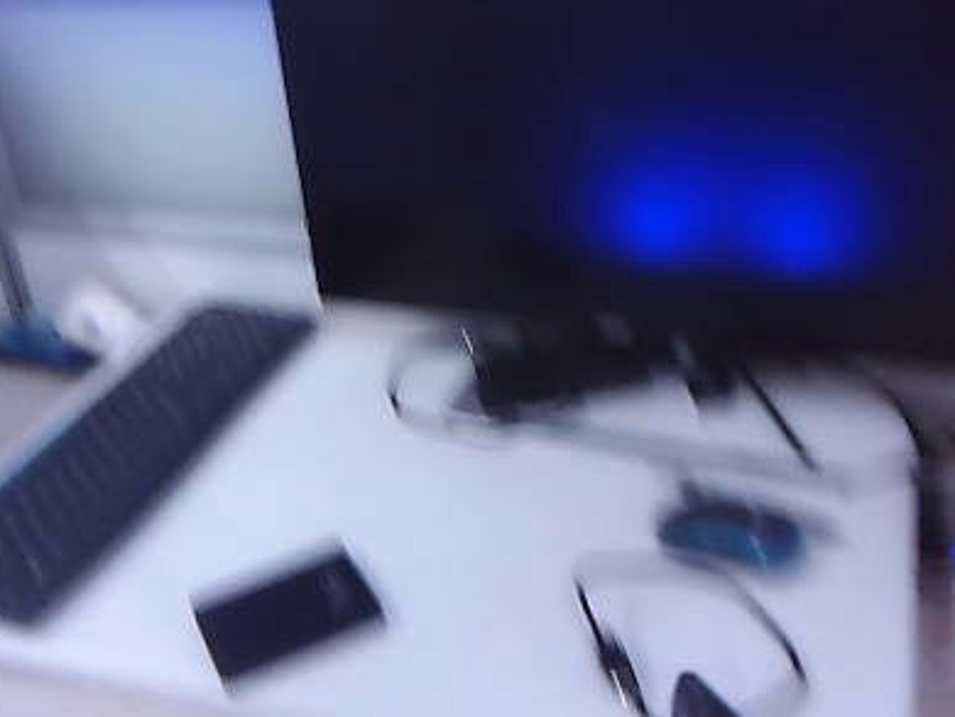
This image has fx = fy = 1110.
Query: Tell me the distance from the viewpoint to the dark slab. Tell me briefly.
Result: Maybe 77.5 cm.
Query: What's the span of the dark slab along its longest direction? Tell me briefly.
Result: It comes to about 11.9 cm.
